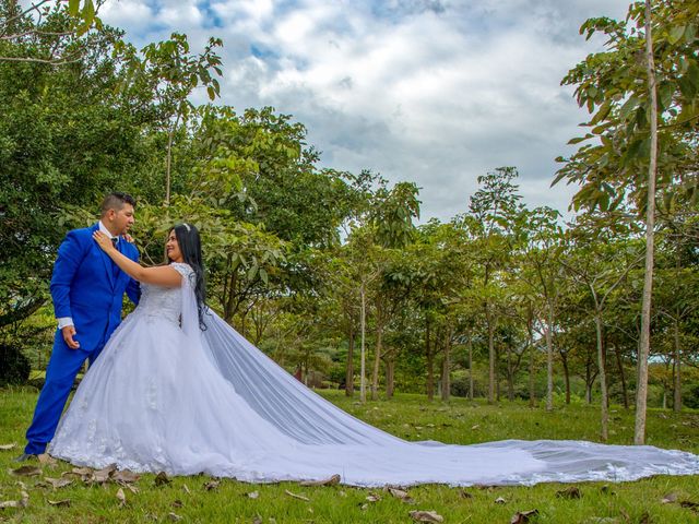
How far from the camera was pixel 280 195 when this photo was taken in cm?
1238

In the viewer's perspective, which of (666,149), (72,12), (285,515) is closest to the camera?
(72,12)

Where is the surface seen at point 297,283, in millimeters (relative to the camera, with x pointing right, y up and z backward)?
(-983, -403, -11125)

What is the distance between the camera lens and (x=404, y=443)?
5191 millimetres

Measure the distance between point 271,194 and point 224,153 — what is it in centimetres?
399

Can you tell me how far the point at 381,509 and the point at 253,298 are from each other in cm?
1373

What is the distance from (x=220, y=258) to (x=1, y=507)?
18.7 feet

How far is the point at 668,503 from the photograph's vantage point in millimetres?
3416

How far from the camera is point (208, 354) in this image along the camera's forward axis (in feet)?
16.5

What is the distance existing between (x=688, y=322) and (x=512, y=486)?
13532 millimetres

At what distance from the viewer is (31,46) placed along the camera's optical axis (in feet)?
35.1

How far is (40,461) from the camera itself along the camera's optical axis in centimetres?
417

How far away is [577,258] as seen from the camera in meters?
8.83

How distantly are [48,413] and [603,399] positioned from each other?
625 cm

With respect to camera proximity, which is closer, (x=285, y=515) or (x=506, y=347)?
(x=285, y=515)

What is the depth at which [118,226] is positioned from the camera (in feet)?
15.7

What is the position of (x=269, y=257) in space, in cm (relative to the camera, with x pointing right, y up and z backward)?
(-101, 6, -740)

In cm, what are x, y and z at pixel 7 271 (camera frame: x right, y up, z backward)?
(-559, -15, -959)

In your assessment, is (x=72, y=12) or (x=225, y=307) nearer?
(x=72, y=12)

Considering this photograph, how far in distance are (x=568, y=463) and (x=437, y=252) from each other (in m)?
10.4

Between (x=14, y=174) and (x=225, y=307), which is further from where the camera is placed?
(x=225, y=307)

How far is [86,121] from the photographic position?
394 inches

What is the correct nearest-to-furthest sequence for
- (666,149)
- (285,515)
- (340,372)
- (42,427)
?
1. (285,515)
2. (42,427)
3. (666,149)
4. (340,372)
